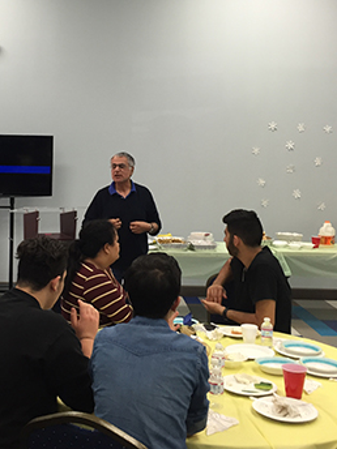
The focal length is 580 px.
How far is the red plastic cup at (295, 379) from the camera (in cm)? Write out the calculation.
Endpoints: (294, 363), (294, 398)
Real size ≈ 12.3 cm
Size in pixels = 398 - 363 = 35 px
Distance from the camera = focal length × real size / size in pixels = 580 × 12.3 / 35 = 203.8 cm
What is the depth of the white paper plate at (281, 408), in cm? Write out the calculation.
Endpoints: (251, 403), (317, 416)
Real size ≈ 21.9 cm
Size in pixels = √((317 - 251)² + (416 - 403)²) = 67 px
Distance from the camera = focal length × real size / size in pixels = 580 × 21.9 / 67 = 189.6 cm
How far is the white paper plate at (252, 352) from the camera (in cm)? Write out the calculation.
Endpoints: (224, 350), (274, 352)
Real size ≈ 21.6 cm
Size in pixels = √((274 - 224)² + (352 - 350)²) = 50 px
Distance from the camera = focal length × real size / size in pixels = 580 × 21.6 / 50 = 250.6 cm
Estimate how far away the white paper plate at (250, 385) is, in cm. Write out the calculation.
Endpoints: (223, 382), (276, 389)
Real size ≈ 19.3 cm
Size in pixels = √((276 - 223)² + (389 - 382)²) = 53 px
Distance from the camera = focal length × real size / size in pixels = 580 × 19.3 / 53 = 211.2 cm
